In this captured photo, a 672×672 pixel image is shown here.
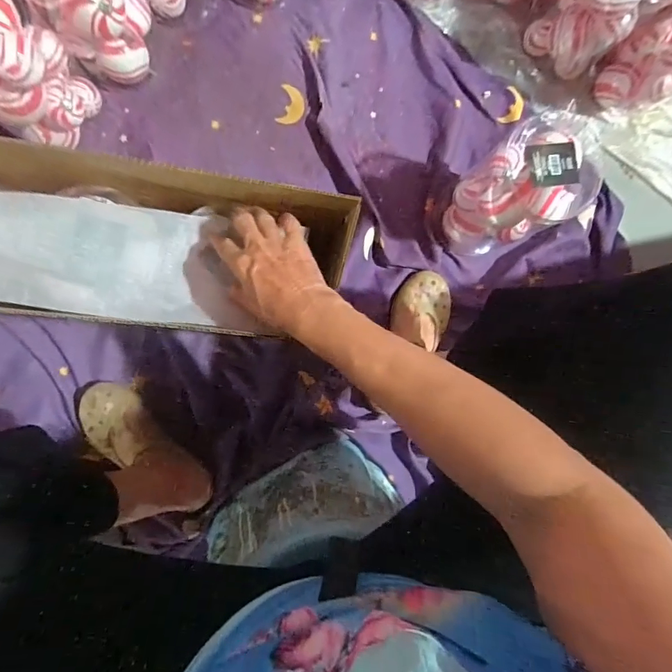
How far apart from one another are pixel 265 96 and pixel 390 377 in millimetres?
549

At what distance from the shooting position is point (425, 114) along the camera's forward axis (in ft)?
2.339

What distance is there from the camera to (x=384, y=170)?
2.330 ft

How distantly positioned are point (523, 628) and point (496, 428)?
0.112 metres

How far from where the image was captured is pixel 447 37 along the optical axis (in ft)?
2.270

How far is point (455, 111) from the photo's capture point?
2.272ft

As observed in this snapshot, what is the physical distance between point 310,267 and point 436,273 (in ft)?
1.171

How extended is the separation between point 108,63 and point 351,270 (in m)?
0.432

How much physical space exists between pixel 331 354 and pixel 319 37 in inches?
22.52

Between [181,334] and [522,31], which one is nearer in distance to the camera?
[181,334]

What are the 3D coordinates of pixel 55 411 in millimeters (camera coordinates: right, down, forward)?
(-408, 110, 642)

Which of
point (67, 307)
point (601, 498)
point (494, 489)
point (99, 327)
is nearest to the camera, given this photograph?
point (601, 498)

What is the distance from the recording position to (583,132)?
0.737m

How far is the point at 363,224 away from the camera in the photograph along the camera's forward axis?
0.678m

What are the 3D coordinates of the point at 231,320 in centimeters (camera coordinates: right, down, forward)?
(-10.6, -1.5, 44.9)

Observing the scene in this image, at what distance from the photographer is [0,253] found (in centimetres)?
42.8

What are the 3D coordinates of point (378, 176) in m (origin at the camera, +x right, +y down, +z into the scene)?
(0.069, -0.258, 0.712)

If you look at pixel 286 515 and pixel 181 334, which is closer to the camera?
pixel 286 515

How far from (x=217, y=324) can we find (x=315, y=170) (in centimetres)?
35.4

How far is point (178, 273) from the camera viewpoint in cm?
45.4

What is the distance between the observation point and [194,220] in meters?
0.459

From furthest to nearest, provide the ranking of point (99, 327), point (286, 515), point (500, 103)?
1. point (500, 103)
2. point (99, 327)
3. point (286, 515)
